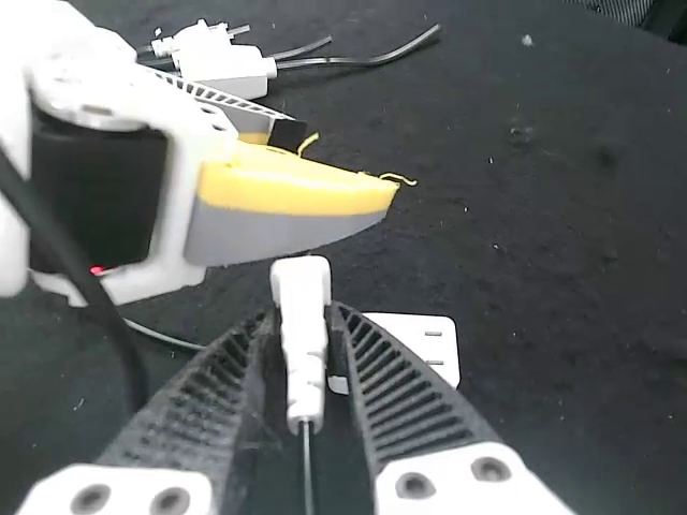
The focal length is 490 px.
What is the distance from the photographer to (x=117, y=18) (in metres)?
0.344

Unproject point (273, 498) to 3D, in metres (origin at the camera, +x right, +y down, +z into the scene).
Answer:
(-0.022, 0.085, 0.167)

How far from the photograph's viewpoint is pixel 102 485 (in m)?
0.073

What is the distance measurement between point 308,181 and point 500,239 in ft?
0.524

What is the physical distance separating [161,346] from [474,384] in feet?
0.421

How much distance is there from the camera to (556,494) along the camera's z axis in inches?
6.84

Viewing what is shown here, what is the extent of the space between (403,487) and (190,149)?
2.77 inches

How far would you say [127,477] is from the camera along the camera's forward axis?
0.073 metres

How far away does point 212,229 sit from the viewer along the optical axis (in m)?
0.103

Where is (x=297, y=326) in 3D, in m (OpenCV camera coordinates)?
(-0.010, 0.019, 0.123)

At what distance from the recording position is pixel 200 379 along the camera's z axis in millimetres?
98

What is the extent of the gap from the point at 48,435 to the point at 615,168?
0.985 ft

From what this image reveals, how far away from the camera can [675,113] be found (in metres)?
0.308

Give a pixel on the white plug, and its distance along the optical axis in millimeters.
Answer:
[302, 288], 127 millimeters

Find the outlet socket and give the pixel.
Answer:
[418,346]

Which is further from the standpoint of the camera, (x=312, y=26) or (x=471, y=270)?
(x=312, y=26)

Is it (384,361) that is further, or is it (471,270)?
(471,270)

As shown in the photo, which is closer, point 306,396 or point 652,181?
point 306,396

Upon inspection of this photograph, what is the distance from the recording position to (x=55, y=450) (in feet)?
0.573
